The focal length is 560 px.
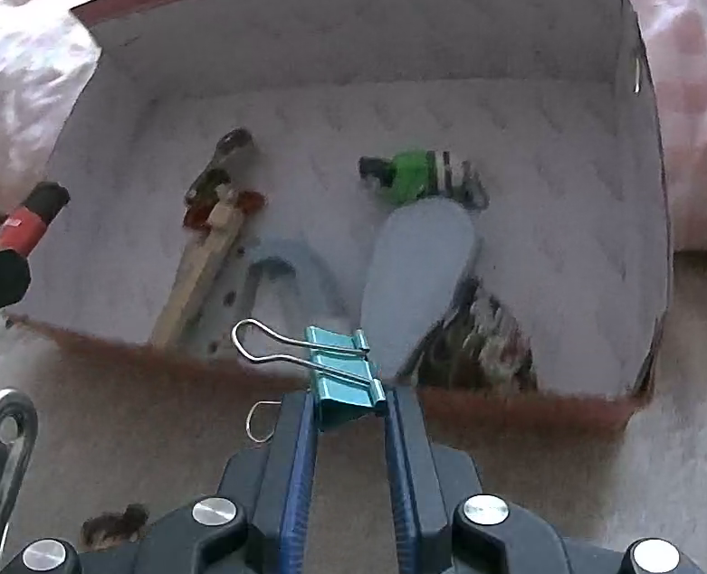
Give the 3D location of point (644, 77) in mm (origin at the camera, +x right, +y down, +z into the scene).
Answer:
(108, -76, 175)

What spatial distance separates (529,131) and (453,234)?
2.69 inches

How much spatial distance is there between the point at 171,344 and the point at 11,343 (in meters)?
0.135

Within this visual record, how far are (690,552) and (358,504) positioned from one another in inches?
4.60

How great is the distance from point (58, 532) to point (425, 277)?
0.614ft

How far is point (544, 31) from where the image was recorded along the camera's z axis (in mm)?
219

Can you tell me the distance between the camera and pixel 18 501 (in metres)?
0.207

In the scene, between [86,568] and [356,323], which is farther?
[356,323]

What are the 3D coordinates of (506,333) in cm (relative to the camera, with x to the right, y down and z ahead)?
(4.9, 1.5, 17.5)

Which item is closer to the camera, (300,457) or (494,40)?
(300,457)

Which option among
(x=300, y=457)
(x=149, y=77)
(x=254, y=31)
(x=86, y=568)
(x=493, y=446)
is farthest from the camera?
(x=149, y=77)

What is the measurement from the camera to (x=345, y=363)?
13.0 centimetres

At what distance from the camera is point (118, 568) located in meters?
0.071

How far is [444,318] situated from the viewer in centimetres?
20.3

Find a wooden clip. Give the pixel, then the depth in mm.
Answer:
(209, 261), 243 mm

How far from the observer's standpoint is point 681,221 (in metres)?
0.213

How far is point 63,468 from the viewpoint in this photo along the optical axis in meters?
0.218

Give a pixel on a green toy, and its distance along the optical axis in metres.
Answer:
(417, 175), 0.221 metres

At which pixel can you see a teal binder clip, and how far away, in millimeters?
[345, 374], 126 millimeters

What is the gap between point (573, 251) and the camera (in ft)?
0.699
